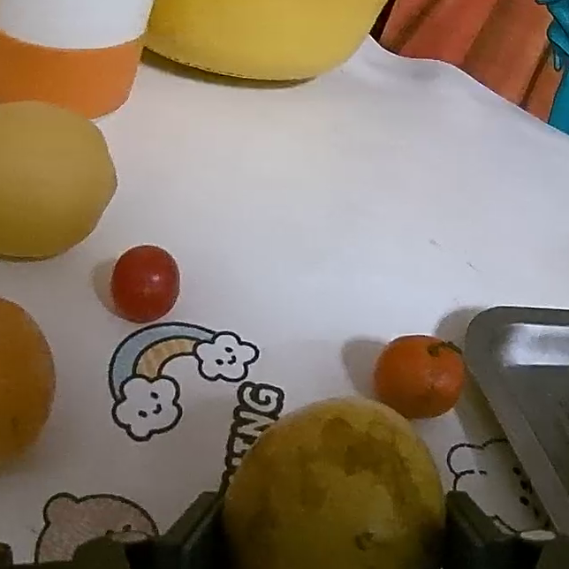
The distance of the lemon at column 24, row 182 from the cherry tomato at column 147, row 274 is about 51 millimetres.
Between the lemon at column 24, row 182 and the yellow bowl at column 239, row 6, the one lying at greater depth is the yellow bowl.
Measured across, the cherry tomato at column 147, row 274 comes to 23 millimetres.
